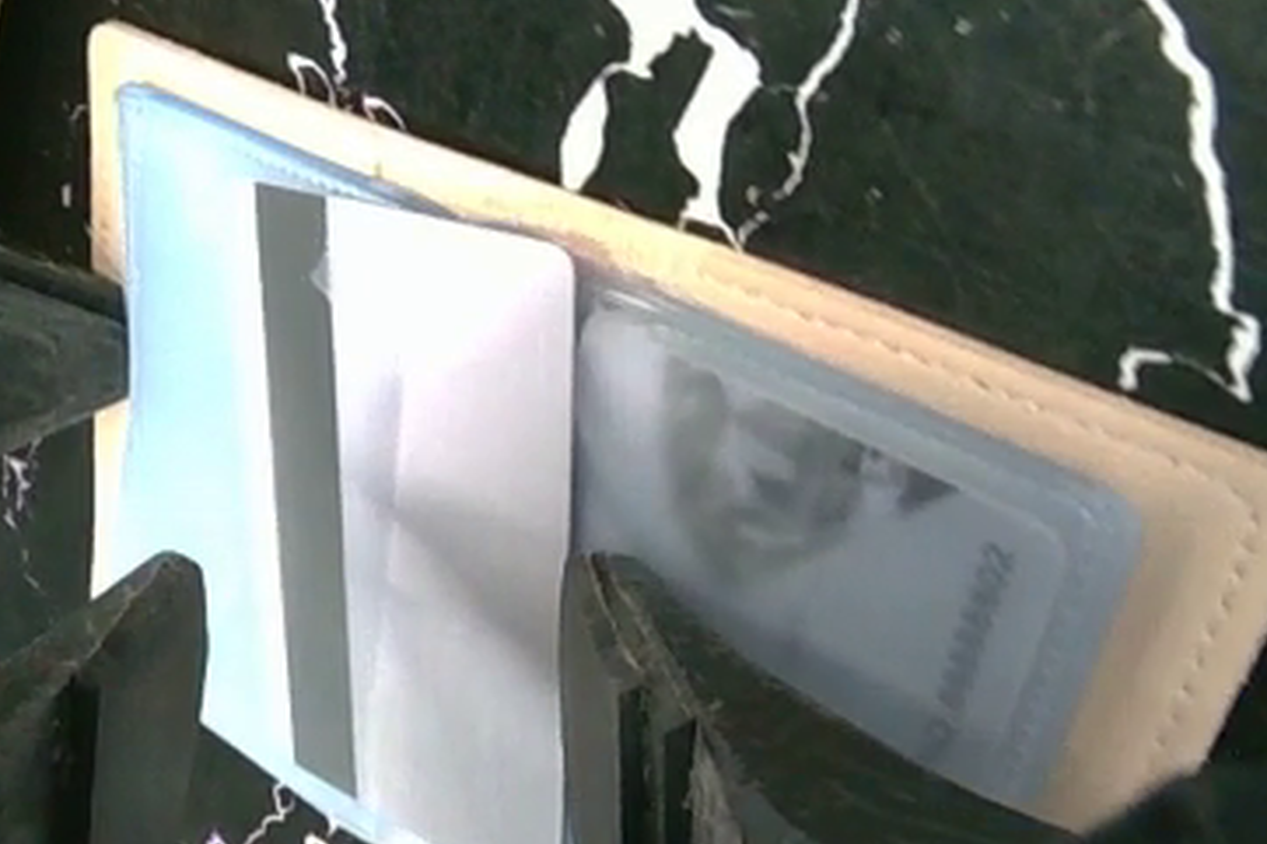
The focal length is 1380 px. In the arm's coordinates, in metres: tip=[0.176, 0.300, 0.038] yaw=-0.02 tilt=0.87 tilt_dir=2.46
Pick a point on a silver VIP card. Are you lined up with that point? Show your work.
Silver VIP card: pixel (894, 558)
Spot straight below the gripper: (488, 524)
Error right in the picture ≈ 0.049 m
Error up in the picture ≈ 0.013 m (measured parallel to the ground, though from here the point appears below the landing spot)
Picture right, in the arm's axes = (cos(yaw), sin(yaw)) = (cos(-0.02), sin(-0.02)) = (1.000, -0.020)
Picture up, in the arm's axes = (-sin(yaw), cos(yaw)) = (0.020, 1.000)
Move = error right · picture right + error up · picture up = 0.049 · (1.000, -0.020) + 0.013 · (0.020, 1.000) = (0.049, 0.012) m
Goal = tip + move = (0.176, 0.300) + (0.049, 0.012) = (0.225, 0.312) m
Distance to move = √(0.049² + 0.012²) = 0.050 m
Lined up (within 0.02 m)? 0.050 ≥ 0.02, so no
